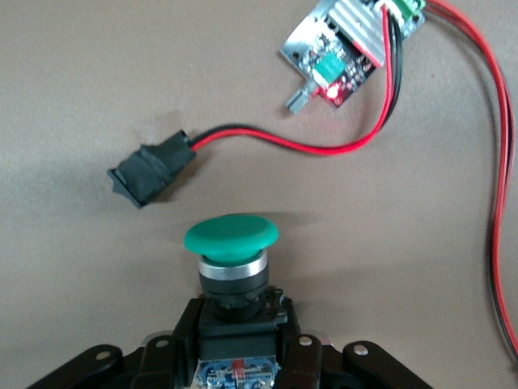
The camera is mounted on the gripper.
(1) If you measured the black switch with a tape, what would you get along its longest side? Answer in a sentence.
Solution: I make the black switch about 0.038 m.
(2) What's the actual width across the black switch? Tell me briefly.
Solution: About 0.020 m.
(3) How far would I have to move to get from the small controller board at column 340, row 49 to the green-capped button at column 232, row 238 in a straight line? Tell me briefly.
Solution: approx 0.087 m
